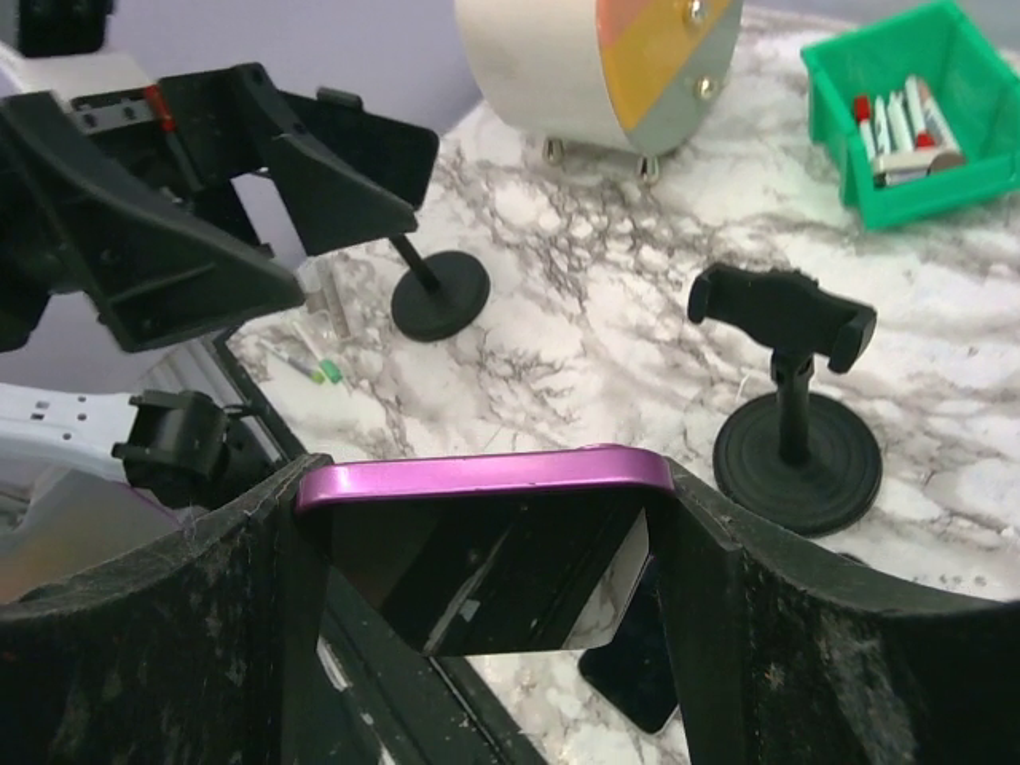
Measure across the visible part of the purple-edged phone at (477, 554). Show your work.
Physical span ≈ 6.5 cm
Edge pixels: (334, 565), (647, 542)
Span in the image = √((647 − 334)² + (565 − 542)²) = 314 px
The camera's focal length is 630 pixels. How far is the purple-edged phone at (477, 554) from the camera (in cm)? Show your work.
Depth = focal length × physical span / span in the image = 630 × 6.5 / 314 = 13.0 cm
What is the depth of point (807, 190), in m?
0.57
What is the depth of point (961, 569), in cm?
38.4
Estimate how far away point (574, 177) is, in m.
0.69
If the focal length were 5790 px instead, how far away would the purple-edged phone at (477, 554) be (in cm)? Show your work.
Depth = focal length × physical span / span in the image = 5790 × 6.5 / 314 = 119.9 cm
